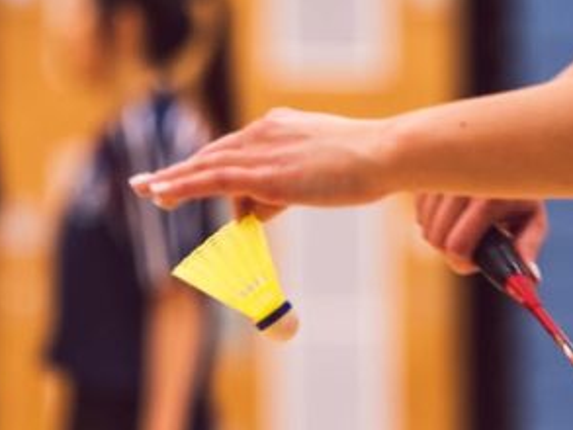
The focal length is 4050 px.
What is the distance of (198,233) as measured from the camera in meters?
7.72

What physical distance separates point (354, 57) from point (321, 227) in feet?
2.76

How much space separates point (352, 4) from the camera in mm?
19495

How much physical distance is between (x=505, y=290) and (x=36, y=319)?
606 inches

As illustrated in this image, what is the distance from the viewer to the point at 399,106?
63.5 ft

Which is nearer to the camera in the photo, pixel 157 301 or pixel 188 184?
pixel 188 184

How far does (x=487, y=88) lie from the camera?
20.2 meters

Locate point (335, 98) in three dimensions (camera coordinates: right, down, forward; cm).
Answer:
(24, -56, 1949)

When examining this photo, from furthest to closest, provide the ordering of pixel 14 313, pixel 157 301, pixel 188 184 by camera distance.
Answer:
pixel 14 313, pixel 157 301, pixel 188 184

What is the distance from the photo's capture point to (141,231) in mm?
8219

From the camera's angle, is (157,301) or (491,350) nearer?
(157,301)

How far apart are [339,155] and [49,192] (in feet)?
52.5

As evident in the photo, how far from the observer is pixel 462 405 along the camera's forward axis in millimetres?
19849

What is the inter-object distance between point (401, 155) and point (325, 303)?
16.3m

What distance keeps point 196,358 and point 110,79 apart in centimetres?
75

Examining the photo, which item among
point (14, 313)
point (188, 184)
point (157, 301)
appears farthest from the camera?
point (14, 313)

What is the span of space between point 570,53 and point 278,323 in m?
16.3

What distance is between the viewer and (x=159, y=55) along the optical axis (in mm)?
8315

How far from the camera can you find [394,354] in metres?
19.5

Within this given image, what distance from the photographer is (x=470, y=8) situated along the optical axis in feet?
66.3

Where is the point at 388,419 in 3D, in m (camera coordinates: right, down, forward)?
(0.49, 0.98, 19.51)

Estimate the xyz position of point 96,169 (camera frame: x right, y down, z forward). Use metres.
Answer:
(-0.39, -0.10, 8.38)

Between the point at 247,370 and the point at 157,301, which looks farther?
the point at 247,370
